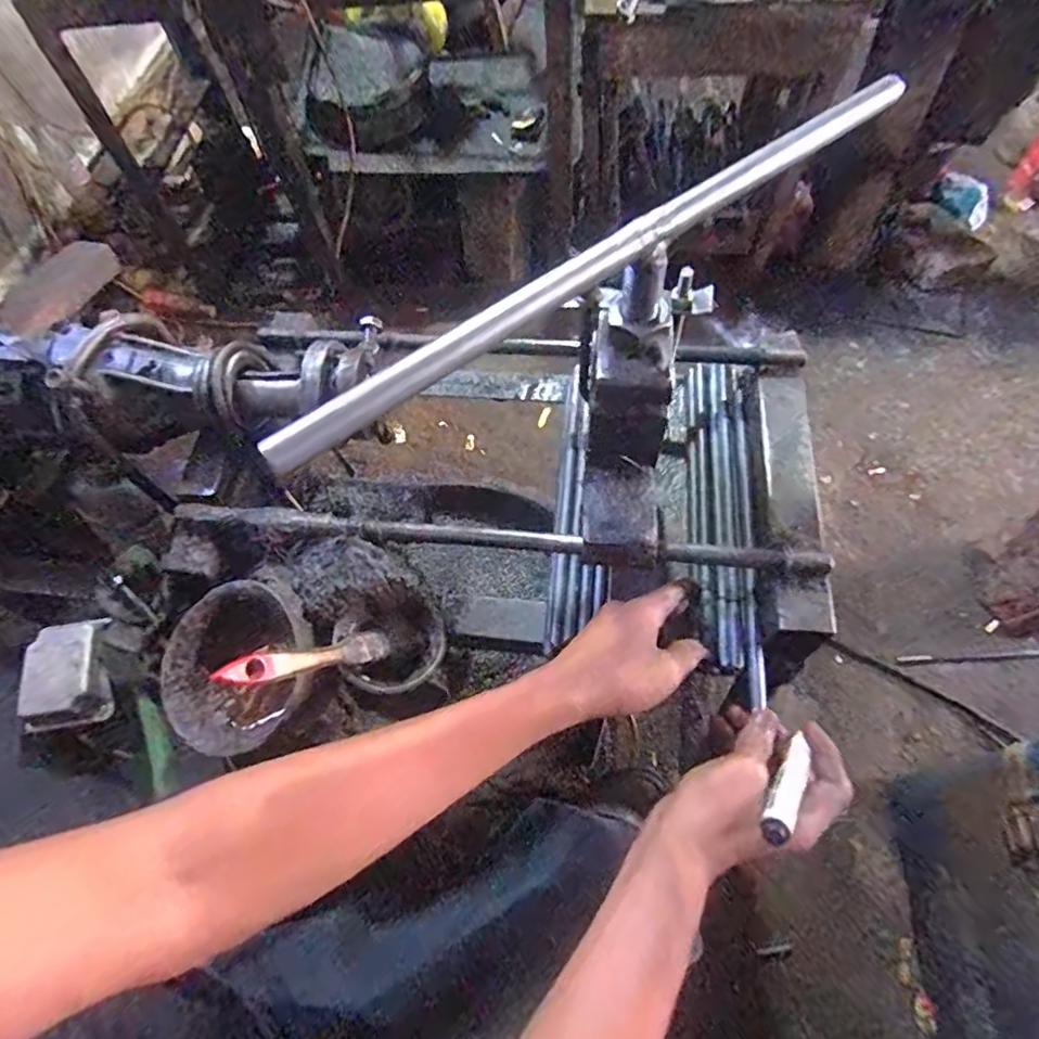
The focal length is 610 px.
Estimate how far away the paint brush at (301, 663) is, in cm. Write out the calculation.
Edge pixels: (209, 680), (389, 640)
Actual size across the view ≈ 13.4 cm
Size in the image = √((389 - 209)² + (680 - 640)²) = 184 px
Depth = focal length · actual size / size in the image = 610 · 13.4 / 184 = 44.4 cm
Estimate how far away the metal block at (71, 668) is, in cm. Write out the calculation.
Edge pixels: (65, 624), (65, 729)
Actual size across the view ≈ 8.9 cm
Size in the image = 729 - 624 = 105 px
Depth = focal length · actual size / size in the image = 610 · 8.9 / 105 = 51.7 cm
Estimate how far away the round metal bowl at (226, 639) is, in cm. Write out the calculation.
Edge pixels: (237, 580), (237, 756)
Actual size across the view ≈ 14.3 cm
Size in the image = 756 - 580 = 176 px
Depth = focal length · actual size / size in the image = 610 · 14.3 / 176 = 49.6 cm
